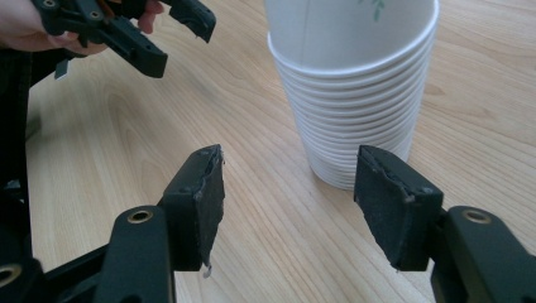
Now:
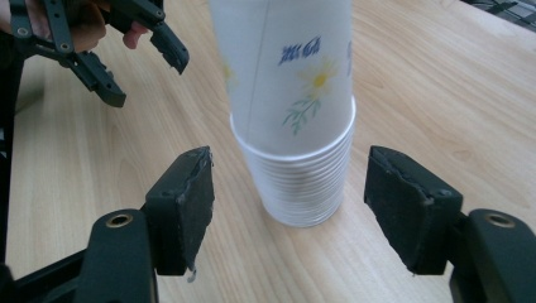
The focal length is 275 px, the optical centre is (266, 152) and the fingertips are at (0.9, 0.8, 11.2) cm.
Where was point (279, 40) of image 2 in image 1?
out of view
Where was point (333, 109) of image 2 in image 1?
out of view
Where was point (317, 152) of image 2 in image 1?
[390, 58]
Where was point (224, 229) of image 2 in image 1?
[274, 209]
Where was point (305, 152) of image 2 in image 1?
[370, 60]
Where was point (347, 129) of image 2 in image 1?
[427, 29]
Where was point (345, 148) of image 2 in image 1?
[425, 60]
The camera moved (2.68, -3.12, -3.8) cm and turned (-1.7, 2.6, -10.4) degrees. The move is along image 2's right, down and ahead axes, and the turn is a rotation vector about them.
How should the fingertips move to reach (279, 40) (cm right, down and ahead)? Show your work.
In image 1: out of view, so can't triangulate
Depth by eye ~ 9.8 cm
Right of the camera = (x - centre x) * depth / focal length = (279 - 266) * 9.8 / 275 = 0.5 cm
Down from the camera = (y - centre y) * depth / focal length = (40 - 152) * 9.8 / 275 = -4.0 cm
From the fingertips = (right, down, depth) - fingertips = (0.5, -4.0, 9.8) - (0.9, 0.8, 11.2) = (-0.4, -4.8, -1.4) cm
Would the fingertips close on that exact spot? no
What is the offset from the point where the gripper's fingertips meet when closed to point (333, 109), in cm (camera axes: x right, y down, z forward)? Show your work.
In image 1: out of view, so can't triangulate
Depth by eye ~ 12.9 cm
Right of the camera = (x - centre x) * depth / focal length = (333 - 266) * 12.9 / 275 = 3.1 cm
Down from the camera = (y - centre y) * depth / focal length = (109 - 152) * 12.9 / 275 = -2.0 cm
From the fingertips = (right, down, depth) - fingertips = (3.1, -2.0, 12.9) - (0.9, 0.8, 11.2) = (2.2, -2.8, 1.7) cm
Would the fingertips close on that exact spot? no
